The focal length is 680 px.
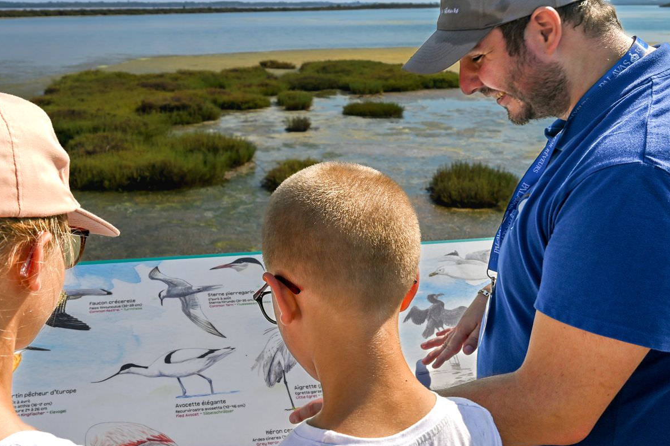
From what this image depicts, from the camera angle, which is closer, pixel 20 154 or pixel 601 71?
pixel 20 154

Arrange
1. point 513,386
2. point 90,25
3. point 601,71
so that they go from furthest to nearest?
point 90,25 → point 601,71 → point 513,386

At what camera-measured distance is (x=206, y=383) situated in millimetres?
2539

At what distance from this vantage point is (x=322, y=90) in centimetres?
1497

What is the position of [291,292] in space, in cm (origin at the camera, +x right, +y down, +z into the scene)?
(-8, 13, 130)

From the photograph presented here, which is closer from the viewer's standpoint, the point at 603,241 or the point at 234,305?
the point at 603,241

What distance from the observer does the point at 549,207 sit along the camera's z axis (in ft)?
4.99

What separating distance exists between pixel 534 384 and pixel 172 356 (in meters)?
1.55

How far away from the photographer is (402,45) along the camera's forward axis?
37.6 m

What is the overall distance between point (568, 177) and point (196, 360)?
1.64 metres

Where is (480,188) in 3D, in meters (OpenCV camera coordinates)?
(1.44, -0.35, 6.97)

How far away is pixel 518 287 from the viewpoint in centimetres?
172

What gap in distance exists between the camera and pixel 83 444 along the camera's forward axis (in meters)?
2.28

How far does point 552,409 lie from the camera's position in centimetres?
142

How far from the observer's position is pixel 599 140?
4.76 feet

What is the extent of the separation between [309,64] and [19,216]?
22.3 meters

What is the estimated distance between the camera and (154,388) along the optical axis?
8.13 ft

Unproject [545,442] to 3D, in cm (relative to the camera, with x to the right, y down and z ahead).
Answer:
(42, 45, 147)

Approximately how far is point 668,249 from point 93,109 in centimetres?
1182

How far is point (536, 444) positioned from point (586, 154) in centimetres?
60

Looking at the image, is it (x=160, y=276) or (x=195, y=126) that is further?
(x=195, y=126)

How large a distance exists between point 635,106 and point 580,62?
295mm

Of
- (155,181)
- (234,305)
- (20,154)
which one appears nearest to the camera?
(20,154)
